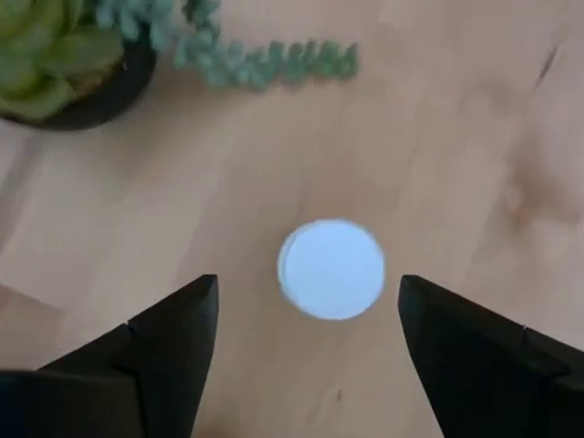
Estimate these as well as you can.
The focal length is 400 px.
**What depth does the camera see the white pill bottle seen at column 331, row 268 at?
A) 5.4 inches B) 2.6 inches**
A)

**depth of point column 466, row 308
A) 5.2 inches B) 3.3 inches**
B)

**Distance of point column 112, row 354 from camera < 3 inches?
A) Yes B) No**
A)

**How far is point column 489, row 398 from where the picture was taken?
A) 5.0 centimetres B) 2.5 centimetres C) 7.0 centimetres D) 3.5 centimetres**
C)

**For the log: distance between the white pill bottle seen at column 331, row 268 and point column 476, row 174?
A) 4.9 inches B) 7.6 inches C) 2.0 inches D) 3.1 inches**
A)

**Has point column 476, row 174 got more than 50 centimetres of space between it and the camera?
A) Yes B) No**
B)

